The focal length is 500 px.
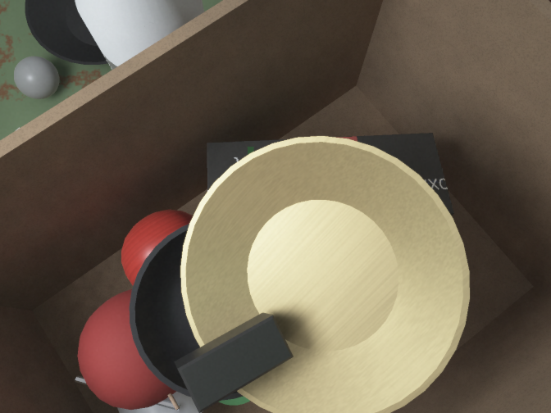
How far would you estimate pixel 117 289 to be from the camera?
0.438 m

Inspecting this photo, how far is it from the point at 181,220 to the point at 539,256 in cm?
28.4

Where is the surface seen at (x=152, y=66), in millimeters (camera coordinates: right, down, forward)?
(-64, -73, 258)

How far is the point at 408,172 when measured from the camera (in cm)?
24.5

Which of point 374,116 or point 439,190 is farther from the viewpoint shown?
point 374,116

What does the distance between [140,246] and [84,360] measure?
7.8cm

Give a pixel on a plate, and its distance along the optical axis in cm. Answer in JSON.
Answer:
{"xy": [330, 274], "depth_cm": 27.6}

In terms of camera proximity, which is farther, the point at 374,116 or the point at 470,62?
the point at 374,116

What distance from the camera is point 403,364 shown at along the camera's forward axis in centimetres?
25.7

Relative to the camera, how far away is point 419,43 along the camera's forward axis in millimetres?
365

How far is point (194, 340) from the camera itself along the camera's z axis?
11.55 inches

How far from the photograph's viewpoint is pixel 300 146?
25.9 cm

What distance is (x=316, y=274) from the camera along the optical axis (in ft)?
0.910

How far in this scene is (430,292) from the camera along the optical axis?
254mm

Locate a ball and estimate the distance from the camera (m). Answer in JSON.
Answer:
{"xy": [36, 77], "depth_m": 0.457}

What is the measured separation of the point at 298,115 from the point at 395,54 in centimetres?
10.1

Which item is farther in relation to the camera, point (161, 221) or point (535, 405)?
point (161, 221)

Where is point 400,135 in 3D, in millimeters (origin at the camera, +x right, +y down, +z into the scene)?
(90, -51, 362)

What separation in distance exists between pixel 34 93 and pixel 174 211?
0.222m

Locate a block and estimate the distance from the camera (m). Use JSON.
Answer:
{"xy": [233, 360], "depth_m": 0.249}
